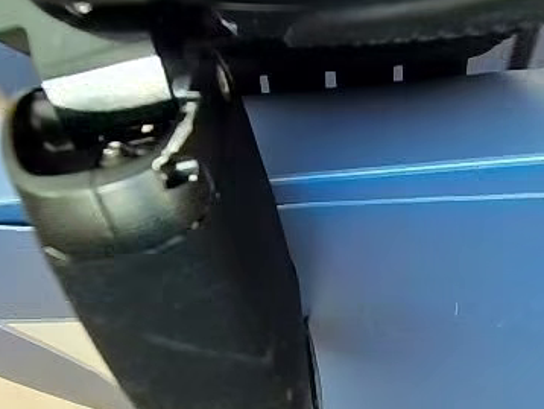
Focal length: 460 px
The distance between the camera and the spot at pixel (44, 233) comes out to 57 mm.
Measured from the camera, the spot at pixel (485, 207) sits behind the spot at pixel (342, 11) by 25 mm.
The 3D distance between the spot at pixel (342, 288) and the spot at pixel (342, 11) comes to 56 mm.
